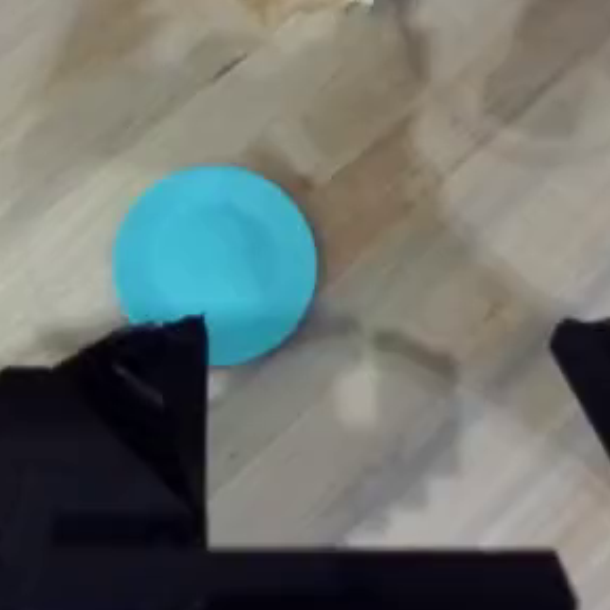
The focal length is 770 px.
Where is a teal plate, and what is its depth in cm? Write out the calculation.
Position in the image: (216, 262)
Edges: (127, 212), (309, 307)
Size in pixels = √((309 − 127)² + (307 − 212)²) = 205 px
Actual size ≈ 11.6 cm
Depth = focal length × actual size / size in pixels = 770 × 11.6 / 205 = 43.6 cm
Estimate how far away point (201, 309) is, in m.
0.43
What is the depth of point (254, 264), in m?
0.44
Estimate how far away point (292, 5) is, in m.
0.47
